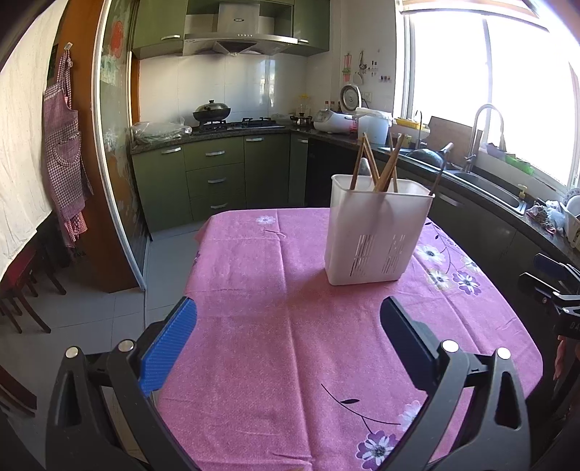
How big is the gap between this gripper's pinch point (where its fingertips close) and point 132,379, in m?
0.097

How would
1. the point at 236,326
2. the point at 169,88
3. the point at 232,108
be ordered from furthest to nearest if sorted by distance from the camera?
the point at 232,108 > the point at 169,88 > the point at 236,326

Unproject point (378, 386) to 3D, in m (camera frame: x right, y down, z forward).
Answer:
(0.103, 0.168, 0.195)

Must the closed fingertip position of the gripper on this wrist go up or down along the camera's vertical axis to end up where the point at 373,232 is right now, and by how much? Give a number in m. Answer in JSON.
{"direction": "up", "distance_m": 0.042}

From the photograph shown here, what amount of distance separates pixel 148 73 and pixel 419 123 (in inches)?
89.44

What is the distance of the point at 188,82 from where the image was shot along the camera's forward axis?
153.5 cm

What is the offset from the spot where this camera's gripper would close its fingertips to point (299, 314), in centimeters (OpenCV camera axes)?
(1.7, 6.9, 15.8)

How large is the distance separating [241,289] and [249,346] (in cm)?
9.9

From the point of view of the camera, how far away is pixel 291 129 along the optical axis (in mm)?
1682

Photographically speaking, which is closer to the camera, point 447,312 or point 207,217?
point 447,312

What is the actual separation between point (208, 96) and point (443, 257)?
2.184 m

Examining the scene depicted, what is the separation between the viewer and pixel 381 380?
0.201 metres

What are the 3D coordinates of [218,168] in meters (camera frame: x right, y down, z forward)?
(-0.535, -0.535, 1.617)

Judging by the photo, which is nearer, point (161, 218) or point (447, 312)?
point (447, 312)

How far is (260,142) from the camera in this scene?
1656 millimetres

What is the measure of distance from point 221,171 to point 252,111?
84.0 cm

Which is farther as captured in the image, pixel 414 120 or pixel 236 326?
pixel 414 120

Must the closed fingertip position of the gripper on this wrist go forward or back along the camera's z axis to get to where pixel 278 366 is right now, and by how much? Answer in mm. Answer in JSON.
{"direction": "forward", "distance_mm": 92}

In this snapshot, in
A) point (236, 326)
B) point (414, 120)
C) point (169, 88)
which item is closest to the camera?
point (236, 326)

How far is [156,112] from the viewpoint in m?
1.545

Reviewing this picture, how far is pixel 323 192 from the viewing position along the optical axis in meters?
1.531

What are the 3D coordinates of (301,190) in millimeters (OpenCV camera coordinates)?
(115, -391, 1807)

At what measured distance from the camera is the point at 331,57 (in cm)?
159.3

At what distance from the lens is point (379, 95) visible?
4.607 feet

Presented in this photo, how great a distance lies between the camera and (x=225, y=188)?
1728mm

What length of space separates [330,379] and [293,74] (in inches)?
100.50

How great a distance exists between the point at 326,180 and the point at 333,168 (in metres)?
0.125
